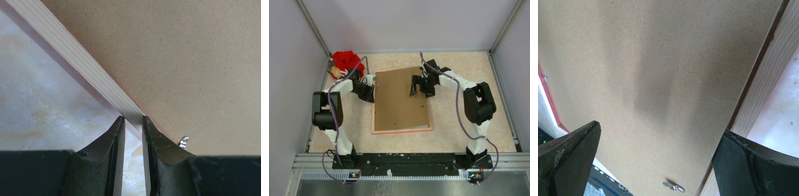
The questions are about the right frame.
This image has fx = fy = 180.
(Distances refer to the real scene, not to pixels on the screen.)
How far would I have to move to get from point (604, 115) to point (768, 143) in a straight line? 20.2 cm.
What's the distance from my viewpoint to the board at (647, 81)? 17.0 cm.
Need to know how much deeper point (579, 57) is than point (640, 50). 5.7 cm.
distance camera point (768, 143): 16.6 cm.
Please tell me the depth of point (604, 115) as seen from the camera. 24.8 cm.
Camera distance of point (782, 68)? 12.9 cm.
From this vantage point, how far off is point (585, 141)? 11.1 cm.
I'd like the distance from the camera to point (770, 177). 6.8 cm.
